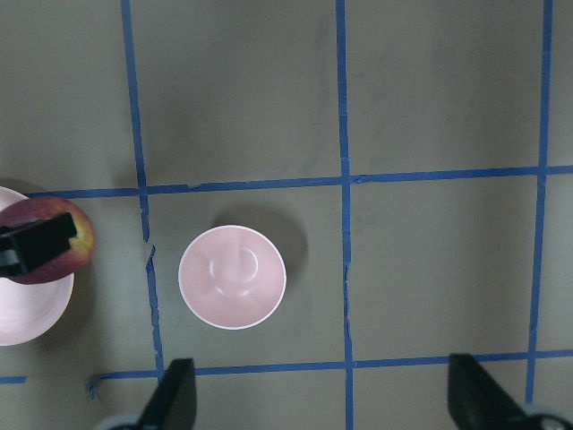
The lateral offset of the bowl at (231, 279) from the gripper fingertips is 0.083 m to the left.
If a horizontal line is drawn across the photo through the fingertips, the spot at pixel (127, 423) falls below it.
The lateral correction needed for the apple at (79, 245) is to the left.
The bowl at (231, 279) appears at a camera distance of 0.512 m.
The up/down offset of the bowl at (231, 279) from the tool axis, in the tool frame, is 0.060 m down.
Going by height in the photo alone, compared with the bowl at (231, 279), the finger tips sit lower.
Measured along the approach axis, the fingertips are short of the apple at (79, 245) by 0.273 m.
